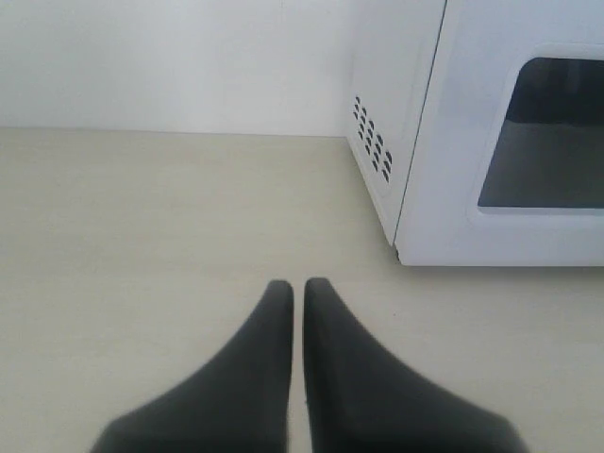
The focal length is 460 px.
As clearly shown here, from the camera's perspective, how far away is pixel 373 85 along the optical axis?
1.610 feet

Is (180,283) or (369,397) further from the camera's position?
(180,283)

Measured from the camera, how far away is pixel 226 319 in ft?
1.136

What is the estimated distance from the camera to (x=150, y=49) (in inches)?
22.43

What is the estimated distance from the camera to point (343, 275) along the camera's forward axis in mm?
401

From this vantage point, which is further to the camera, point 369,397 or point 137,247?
point 137,247

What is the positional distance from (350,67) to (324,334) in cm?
54.9

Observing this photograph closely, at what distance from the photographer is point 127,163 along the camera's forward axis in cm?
53.8

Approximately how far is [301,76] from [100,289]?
364 mm

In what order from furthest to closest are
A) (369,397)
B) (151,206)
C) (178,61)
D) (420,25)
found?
(178,61) → (151,206) → (420,25) → (369,397)

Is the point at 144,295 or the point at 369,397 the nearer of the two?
the point at 369,397

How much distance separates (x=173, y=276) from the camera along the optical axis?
1.255 ft

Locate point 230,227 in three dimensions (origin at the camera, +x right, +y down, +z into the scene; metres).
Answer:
(-0.067, 0.022, 0.448)

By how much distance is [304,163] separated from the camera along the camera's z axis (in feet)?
1.898

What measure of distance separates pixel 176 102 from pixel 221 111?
0.190ft

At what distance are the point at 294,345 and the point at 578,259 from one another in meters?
0.391

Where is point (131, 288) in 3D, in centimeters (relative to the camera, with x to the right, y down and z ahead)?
(-13.2, 6.5, 36.7)

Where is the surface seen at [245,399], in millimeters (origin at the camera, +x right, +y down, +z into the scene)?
(-7, 26, 62)

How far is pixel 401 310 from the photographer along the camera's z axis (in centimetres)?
36.8

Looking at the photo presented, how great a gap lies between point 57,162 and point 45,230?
136 millimetres

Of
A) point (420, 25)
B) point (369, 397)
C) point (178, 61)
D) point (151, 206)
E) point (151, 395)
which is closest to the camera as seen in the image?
point (369, 397)

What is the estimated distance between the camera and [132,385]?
0.962 ft

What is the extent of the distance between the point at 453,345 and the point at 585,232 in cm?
15.7
